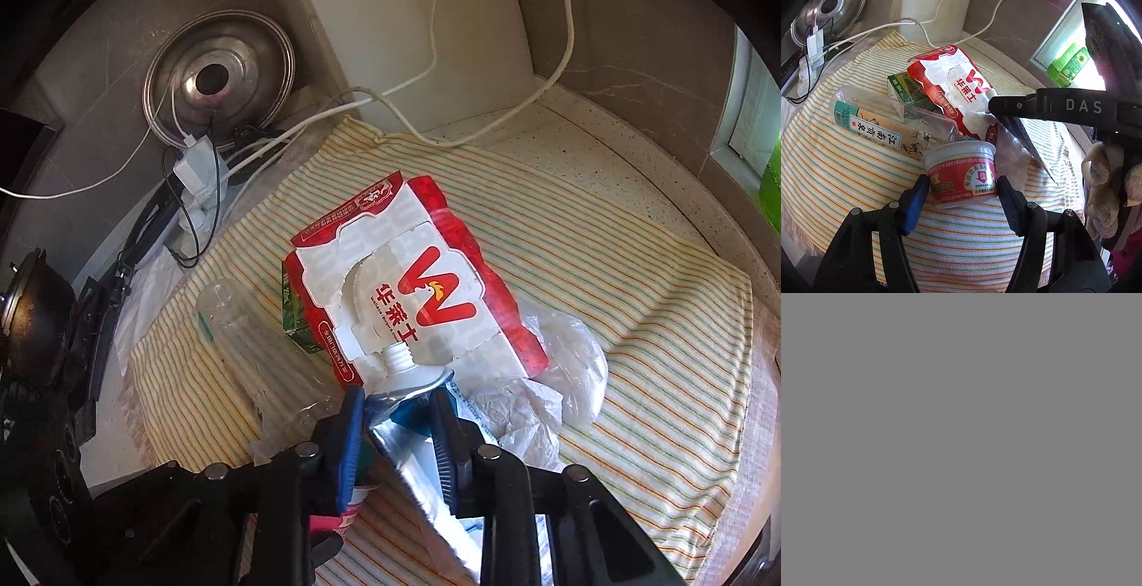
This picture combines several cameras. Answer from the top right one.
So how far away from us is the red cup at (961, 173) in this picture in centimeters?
9.5
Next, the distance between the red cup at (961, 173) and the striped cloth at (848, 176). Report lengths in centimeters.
12.9
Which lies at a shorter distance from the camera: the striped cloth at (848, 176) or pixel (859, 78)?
striped cloth at (848, 176)
